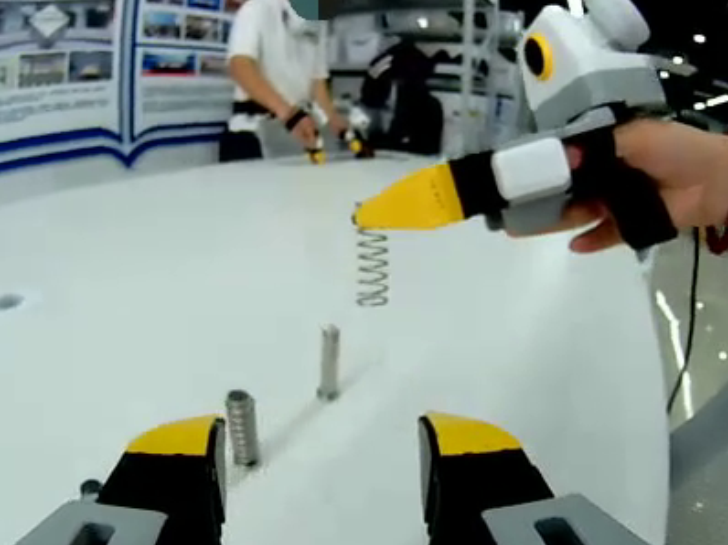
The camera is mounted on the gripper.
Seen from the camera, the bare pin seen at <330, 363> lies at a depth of 0.262 metres.
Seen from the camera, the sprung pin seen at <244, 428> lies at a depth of 0.193 metres.
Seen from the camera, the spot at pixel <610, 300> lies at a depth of 0.454 metres.
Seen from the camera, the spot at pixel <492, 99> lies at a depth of 2.930 metres.
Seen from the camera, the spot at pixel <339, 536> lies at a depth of 0.173 metres.
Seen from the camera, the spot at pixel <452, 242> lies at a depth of 0.629 metres.
